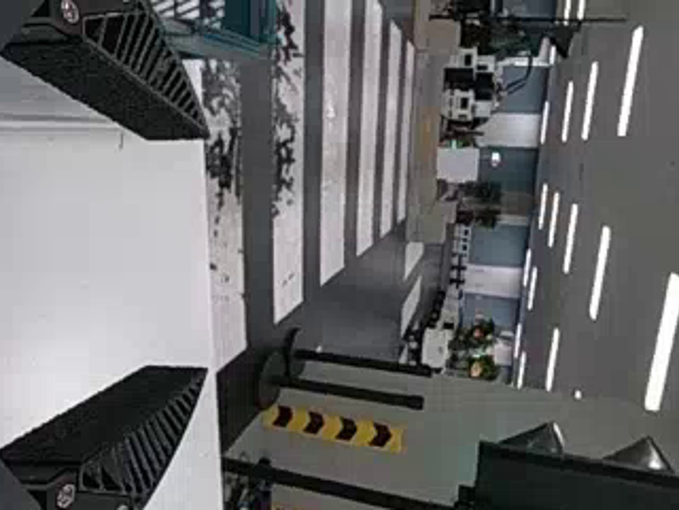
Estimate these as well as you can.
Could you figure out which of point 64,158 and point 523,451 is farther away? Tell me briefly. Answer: Out of point 64,158 and point 523,451, the one further from the camera is point 523,451.
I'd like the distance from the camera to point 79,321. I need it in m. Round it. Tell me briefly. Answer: The camera is separated from point 79,321 by 0.4 meters.
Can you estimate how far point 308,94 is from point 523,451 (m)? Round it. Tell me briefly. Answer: Straight-line distance, point 523,451 to point 308,94: 2.2 meters.
